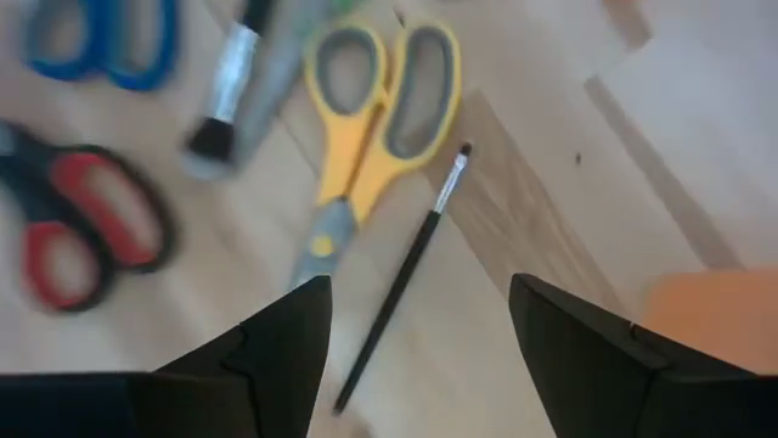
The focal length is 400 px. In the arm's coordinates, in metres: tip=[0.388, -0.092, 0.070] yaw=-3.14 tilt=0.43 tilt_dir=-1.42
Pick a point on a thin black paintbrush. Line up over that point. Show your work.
Thin black paintbrush: at (401, 279)
Spot straight below the gripper: (425, 274)
Gap right in the image ~ -0.011 m
Gap up in the image ~ -0.002 m
Image right, in the arm's axes = (cos(yaw), sin(yaw)) = (cos(-3.14), sin(-3.14)) = (-1.000, -0.002)
Image up, in the arm's axes = (-sin(yaw), cos(yaw)) = (0.002, -1.000)
Move = gap right * image right + gap up * image up = -0.011 * (-1.000, -0.002) + (-0.002) * (0.002, -1.000) = (0.011, 0.002) m
Goal = tip + move = (0.388, -0.092) + (0.011, 0.002) = (0.399, -0.090) m
Distance to move = sqrt(0.011**2 + 0.002**2) = 0.011 m
Lined up before moving (within 0.02 m)? 0.011 < 0.02, so yes
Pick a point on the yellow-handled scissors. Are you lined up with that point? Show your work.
Yellow-handled scissors: at (360, 138)
Spot straight below the gripper: (425, 274)
Gap right in the image ~ -0.030 m
Gap up in the image ~ 0.064 m
Image right, in the arm's axes = (cos(yaw), sin(yaw)) = (cos(-3.14), sin(-3.14)) = (-1.000, -0.002)
Image up, in the arm's axes = (-sin(yaw), cos(yaw)) = (0.002, -1.000)
Move = gap right * image right + gap up * image up = -0.030 * (-1.000, -0.002) + 0.064 * (0.002, -1.000) = (0.030, -0.064) m
Goal = tip + move = (0.388, -0.092) + (0.030, -0.064) = (0.418, -0.156) m
Distance to move = sqrt(0.030**2 + (-0.064)**2) = 0.071 m
Lined up (within 0.02 m)? 0.071 >= 0.02, so no
